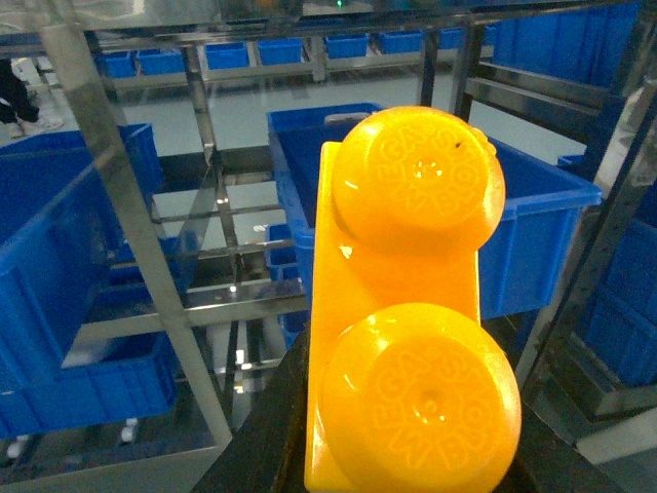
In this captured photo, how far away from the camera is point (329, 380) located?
0.063 meters

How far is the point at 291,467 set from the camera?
6.5cm

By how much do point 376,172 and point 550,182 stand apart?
1.812 ft

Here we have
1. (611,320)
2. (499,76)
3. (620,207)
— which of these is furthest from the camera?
(499,76)

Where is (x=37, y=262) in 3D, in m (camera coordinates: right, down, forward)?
(-0.341, 0.008, 0.474)

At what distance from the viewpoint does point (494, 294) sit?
0.516m

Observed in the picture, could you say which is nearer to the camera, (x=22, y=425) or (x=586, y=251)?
(x=586, y=251)

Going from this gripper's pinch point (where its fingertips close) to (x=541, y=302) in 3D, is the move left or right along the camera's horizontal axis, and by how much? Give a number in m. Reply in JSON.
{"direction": "right", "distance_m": 0.269}

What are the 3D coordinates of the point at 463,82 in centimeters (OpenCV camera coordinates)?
(37.4, -50.1, 117.9)

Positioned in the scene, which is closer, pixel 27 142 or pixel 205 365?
pixel 205 365

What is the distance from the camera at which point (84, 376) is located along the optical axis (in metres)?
0.846

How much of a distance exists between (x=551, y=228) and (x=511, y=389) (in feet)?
1.574

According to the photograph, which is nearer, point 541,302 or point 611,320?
point 541,302

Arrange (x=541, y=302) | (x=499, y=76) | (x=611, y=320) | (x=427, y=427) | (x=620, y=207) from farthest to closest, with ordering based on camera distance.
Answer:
(x=499, y=76) > (x=611, y=320) > (x=620, y=207) > (x=541, y=302) > (x=427, y=427)

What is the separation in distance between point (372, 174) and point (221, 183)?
1.229 meters

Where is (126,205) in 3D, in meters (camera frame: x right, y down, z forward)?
(-0.245, -0.059, 0.487)

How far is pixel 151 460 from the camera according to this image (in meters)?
0.850

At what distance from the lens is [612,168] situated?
1.981 ft

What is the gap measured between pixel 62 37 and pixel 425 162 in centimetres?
44.9

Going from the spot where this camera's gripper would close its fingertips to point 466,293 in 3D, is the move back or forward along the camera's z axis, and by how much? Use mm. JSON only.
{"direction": "back", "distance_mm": 27}

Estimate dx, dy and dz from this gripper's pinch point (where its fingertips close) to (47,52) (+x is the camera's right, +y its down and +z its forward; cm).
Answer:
(-27.5, -21.3, 28.4)

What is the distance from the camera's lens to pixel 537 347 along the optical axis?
84.3 centimetres

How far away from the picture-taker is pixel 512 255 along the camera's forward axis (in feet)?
1.601

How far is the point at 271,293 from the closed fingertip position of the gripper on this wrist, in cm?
54.3

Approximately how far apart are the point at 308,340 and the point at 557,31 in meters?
1.193

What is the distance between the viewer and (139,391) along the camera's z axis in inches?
34.86
